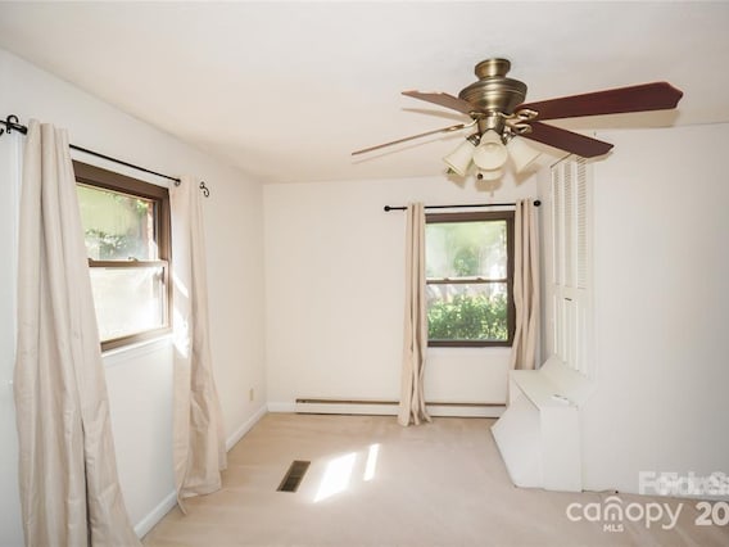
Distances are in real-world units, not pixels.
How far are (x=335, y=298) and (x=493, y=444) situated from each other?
2.11 m

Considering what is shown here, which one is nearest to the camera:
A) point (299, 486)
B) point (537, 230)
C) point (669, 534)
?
point (669, 534)

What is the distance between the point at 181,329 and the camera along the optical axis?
8.56ft

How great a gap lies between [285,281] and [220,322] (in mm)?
1046

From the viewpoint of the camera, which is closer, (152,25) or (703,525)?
(152,25)

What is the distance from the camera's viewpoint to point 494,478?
277 cm

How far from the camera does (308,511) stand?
2.49 metres

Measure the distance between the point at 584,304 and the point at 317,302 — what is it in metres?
2.62

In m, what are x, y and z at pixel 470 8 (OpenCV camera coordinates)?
(0.37, -0.92, 1.30)

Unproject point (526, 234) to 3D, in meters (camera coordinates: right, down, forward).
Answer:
(1.59, -0.38, 3.64)

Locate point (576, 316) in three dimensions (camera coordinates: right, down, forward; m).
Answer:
(1.61, 0.32, 2.80)

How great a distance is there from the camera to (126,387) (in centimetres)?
228

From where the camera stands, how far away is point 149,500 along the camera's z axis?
8.01 ft

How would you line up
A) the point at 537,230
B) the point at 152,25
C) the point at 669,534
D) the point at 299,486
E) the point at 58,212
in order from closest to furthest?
the point at 152,25 < the point at 58,212 < the point at 669,534 < the point at 299,486 < the point at 537,230

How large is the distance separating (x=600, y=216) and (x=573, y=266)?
0.51m

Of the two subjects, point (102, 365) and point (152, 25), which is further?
point (102, 365)

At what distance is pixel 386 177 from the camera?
401 cm

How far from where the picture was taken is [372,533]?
226 centimetres

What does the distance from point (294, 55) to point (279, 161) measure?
177cm

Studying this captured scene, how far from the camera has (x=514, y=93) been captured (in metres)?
1.49

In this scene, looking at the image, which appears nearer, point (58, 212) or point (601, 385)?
point (58, 212)

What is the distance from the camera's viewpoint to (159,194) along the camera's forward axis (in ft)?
8.52

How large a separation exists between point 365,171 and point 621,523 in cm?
332
